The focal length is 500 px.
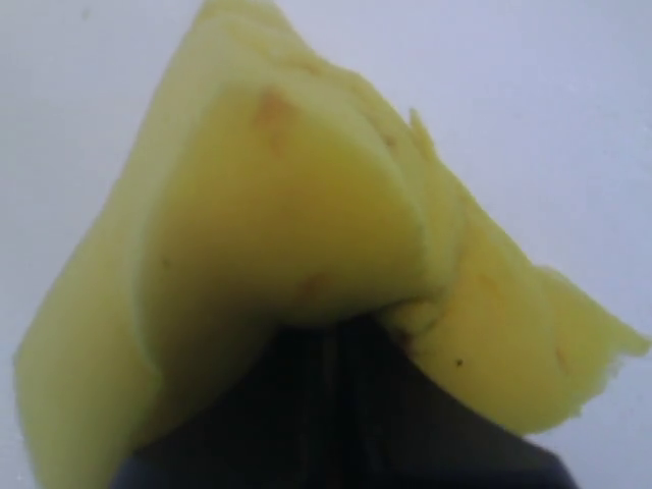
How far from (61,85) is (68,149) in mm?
14

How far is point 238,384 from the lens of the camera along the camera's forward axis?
0.076 meters

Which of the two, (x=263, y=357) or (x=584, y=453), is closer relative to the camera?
(x=263, y=357)

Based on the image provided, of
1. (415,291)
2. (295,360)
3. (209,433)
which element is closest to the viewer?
(209,433)

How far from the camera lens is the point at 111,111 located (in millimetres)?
115

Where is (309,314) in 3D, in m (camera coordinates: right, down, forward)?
(-0.003, 0.019, 0.103)

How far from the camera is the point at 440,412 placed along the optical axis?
0.069 m

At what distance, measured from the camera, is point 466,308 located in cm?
12.2

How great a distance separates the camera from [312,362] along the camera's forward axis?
0.278 feet

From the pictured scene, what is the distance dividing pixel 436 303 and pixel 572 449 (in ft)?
0.204

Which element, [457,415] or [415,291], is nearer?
[457,415]

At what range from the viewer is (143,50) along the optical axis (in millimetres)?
113

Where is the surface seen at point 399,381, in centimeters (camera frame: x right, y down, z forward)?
(1.2, 2.5, 7.9)

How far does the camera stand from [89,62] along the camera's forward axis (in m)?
0.112

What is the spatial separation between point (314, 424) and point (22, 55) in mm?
102

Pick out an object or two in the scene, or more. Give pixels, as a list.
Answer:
- yellow sponge (305,223)

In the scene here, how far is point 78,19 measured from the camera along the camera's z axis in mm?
110

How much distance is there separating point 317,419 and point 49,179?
0.091 metres
